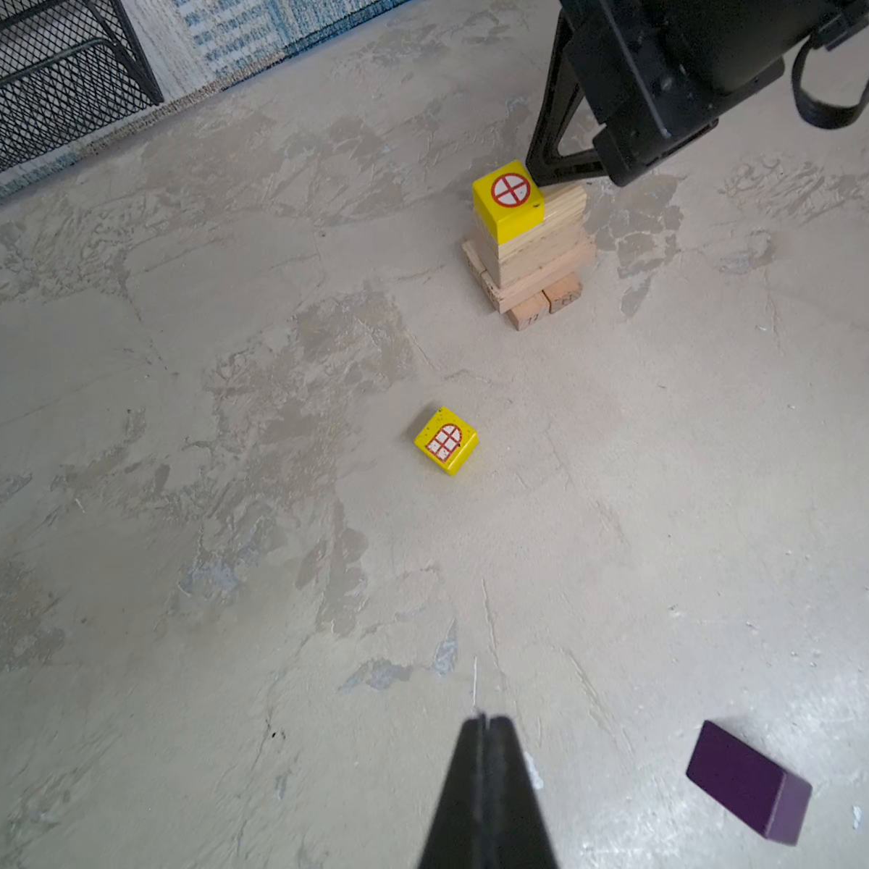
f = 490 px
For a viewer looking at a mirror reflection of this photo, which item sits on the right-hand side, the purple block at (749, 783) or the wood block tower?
the wood block tower
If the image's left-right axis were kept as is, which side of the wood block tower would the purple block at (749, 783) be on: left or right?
right
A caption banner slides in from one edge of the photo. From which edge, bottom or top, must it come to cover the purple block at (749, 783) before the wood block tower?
bottom
